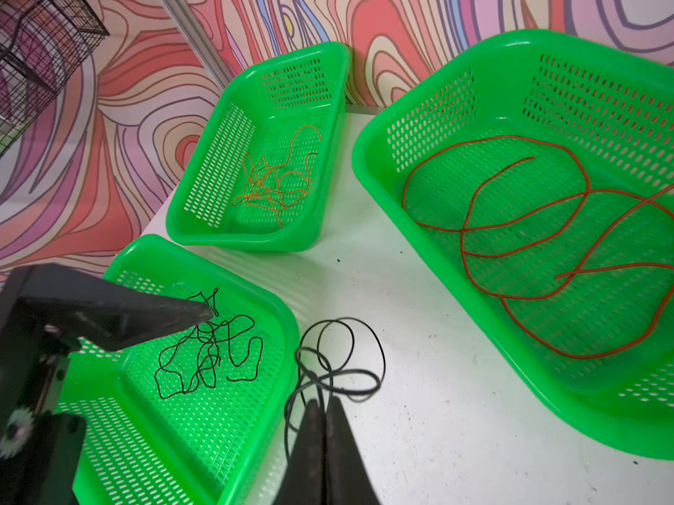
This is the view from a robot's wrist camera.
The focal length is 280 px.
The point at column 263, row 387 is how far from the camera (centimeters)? 36.4 cm.
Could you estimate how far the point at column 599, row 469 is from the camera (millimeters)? 249 mm.
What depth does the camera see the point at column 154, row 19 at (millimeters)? 564 mm.
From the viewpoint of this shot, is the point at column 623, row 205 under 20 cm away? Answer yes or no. No.
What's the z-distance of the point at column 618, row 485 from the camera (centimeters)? 24.2 cm.
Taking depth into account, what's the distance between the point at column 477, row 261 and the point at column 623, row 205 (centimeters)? 15.1 cm.
